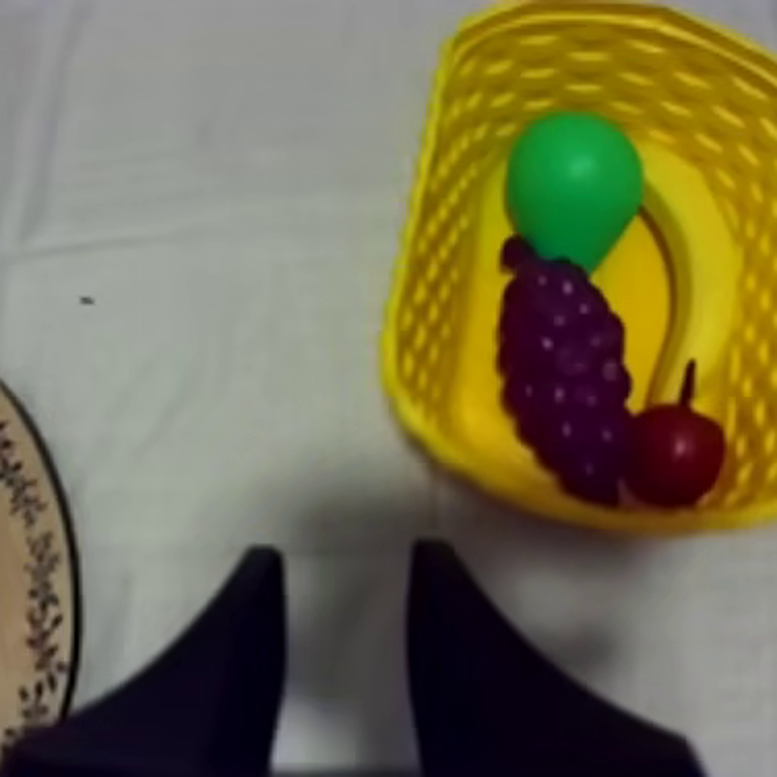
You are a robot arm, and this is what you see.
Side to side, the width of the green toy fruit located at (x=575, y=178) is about 0.061m.
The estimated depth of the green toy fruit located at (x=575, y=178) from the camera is 0.328m.
